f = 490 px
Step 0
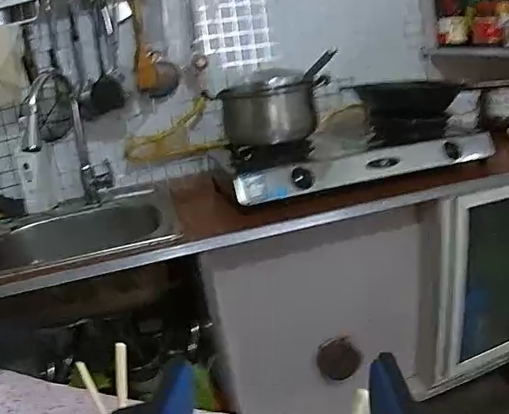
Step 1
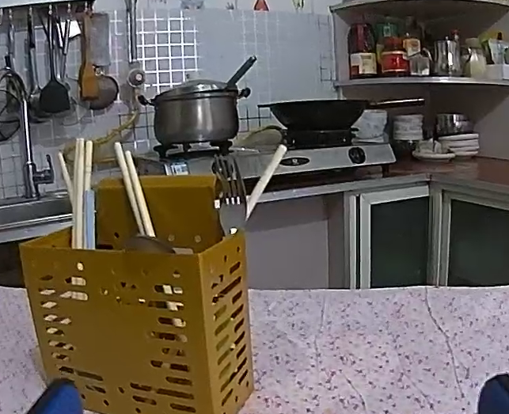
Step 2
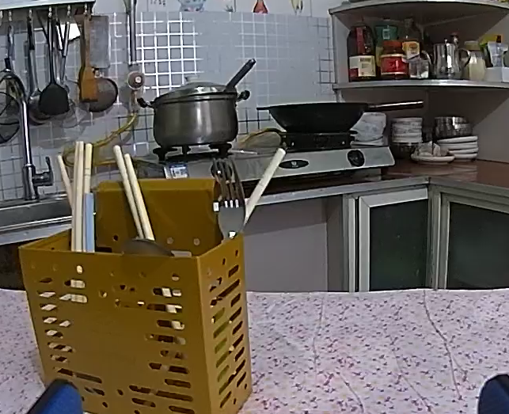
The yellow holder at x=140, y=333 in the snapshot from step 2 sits 1.0 ft from the camera.
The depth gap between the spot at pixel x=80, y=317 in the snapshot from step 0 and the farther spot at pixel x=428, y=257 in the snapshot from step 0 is 0.6 ft.
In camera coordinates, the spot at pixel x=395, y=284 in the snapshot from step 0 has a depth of 4.0 ft.
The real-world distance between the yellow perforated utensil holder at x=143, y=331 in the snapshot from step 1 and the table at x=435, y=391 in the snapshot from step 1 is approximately 0.7 ft.
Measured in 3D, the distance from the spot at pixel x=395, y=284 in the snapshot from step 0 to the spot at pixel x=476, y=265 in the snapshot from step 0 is 0.8 ft.
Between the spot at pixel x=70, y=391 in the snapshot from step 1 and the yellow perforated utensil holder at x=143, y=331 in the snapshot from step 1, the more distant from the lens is the yellow perforated utensil holder at x=143, y=331 in the snapshot from step 1.
